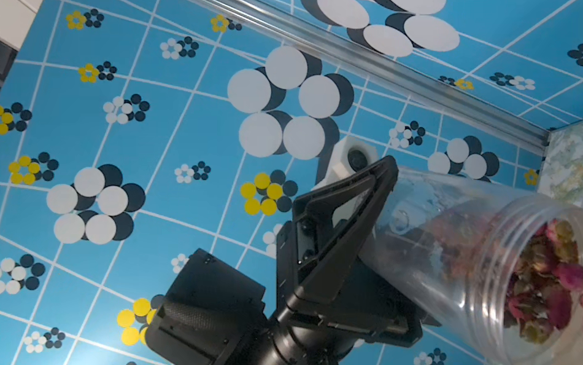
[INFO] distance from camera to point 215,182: 77.4 centimeters
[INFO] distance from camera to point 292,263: 24.0 centimeters
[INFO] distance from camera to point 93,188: 78.7 centimeters
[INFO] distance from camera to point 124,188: 78.4 centimeters
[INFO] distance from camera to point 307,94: 76.6 centimeters
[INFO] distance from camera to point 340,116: 76.1 centimeters
